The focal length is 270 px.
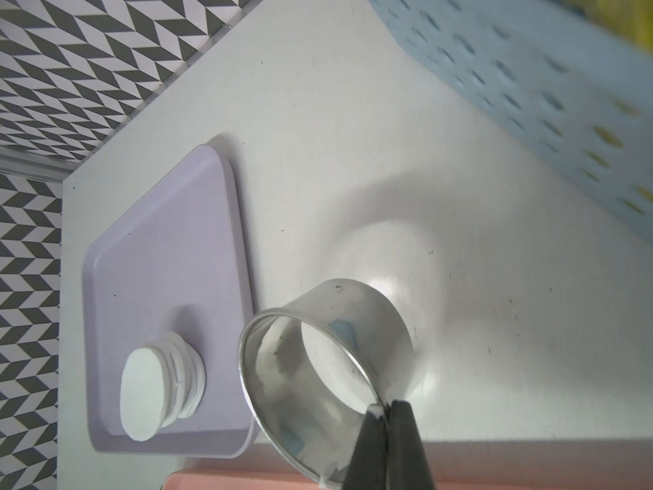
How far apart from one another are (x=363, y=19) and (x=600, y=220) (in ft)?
0.535

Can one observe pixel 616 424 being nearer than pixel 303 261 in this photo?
Yes

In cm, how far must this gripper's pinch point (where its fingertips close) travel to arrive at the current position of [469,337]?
5.5

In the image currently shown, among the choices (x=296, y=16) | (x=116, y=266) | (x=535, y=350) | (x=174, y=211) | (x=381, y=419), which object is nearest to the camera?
(x=381, y=419)

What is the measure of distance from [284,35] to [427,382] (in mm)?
239

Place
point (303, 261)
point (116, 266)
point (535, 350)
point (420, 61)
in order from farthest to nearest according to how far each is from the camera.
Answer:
point (116, 266), point (303, 261), point (420, 61), point (535, 350)

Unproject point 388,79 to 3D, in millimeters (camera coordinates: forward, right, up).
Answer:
(154, 36, 87)

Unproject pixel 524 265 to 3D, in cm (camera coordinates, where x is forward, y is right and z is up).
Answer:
(10.5, 8.4, -0.8)

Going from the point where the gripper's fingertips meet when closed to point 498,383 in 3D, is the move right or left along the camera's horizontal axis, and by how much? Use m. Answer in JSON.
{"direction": "right", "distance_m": 0.055}

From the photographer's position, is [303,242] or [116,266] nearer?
[303,242]

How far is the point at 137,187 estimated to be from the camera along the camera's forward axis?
0.353m

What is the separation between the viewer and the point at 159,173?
0.323m

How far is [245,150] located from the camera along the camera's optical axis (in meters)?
0.234

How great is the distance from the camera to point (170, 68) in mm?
349

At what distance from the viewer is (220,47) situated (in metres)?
0.274

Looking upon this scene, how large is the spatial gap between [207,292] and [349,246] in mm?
146

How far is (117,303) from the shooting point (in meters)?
0.355

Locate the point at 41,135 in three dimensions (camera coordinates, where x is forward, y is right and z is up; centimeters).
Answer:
(48.4, -42.2, 15.2)

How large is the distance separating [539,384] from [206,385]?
236 millimetres

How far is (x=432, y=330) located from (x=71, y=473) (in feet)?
1.917

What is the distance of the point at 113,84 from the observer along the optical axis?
14.93 inches

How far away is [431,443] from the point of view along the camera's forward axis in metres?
0.122

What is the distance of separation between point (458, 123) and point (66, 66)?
0.439 metres

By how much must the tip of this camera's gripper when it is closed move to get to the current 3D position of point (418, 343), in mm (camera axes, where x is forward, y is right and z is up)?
(39, 28, 8)

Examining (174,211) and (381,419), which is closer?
(381,419)

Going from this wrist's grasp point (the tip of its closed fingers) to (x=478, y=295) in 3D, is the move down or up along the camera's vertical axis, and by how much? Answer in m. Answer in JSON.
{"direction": "up", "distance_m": 0.033}

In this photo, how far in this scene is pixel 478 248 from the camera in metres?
0.117
